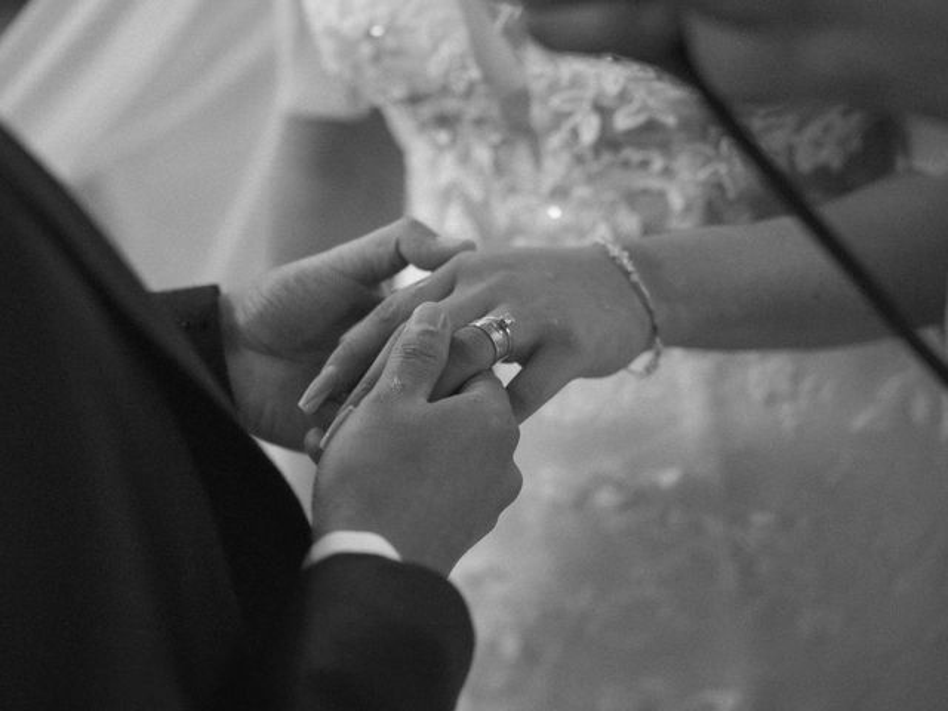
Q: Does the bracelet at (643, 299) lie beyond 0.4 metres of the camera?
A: Yes.
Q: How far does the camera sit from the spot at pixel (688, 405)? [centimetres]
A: About 91.6 centimetres.
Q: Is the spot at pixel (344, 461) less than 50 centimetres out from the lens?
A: No.
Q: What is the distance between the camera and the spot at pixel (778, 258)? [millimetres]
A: About 836 millimetres.
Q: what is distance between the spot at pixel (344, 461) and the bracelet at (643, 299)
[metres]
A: About 0.210 metres.
